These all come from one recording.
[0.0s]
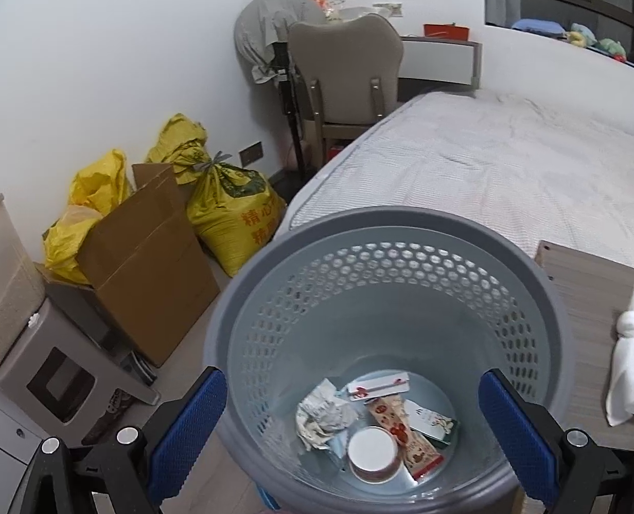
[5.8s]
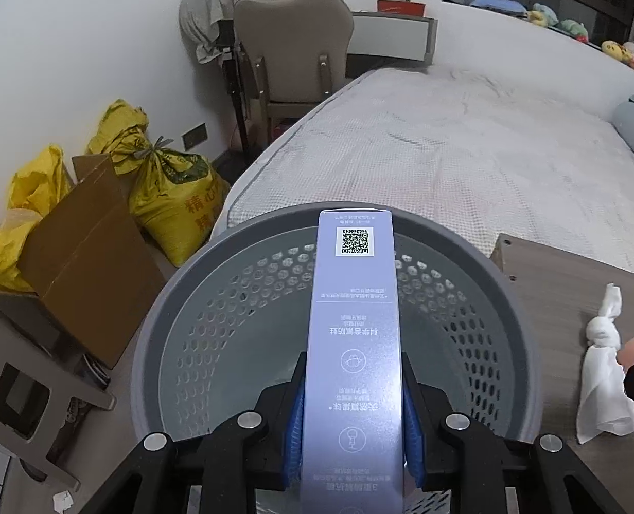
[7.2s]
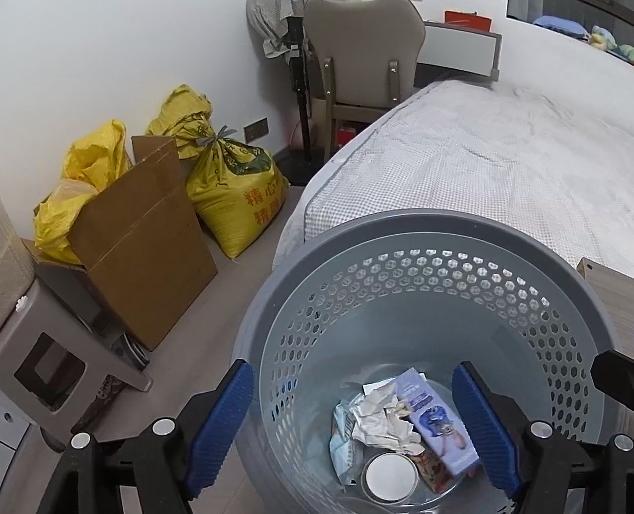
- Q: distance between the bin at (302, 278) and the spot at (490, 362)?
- ~22 cm.
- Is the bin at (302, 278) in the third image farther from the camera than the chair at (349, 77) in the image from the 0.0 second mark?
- No.
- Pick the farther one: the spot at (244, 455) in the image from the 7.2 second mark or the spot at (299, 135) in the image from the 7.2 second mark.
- The spot at (299, 135) in the image from the 7.2 second mark.
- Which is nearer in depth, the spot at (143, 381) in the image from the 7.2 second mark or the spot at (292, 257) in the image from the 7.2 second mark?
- The spot at (292, 257) in the image from the 7.2 second mark.
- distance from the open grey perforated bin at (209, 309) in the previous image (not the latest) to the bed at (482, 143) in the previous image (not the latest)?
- ~69 cm.
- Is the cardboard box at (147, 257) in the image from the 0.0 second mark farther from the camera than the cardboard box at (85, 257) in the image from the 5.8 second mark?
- Yes.
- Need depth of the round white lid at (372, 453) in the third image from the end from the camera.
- ~29 cm.
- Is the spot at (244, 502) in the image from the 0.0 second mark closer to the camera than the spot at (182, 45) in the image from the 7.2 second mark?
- Yes.
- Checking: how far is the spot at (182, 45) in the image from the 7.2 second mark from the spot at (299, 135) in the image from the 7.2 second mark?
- ~84 cm.
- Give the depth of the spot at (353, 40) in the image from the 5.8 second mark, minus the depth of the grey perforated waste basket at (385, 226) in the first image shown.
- 82 cm.
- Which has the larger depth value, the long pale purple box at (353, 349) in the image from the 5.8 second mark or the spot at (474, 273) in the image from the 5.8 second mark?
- The spot at (474, 273) in the image from the 5.8 second mark.
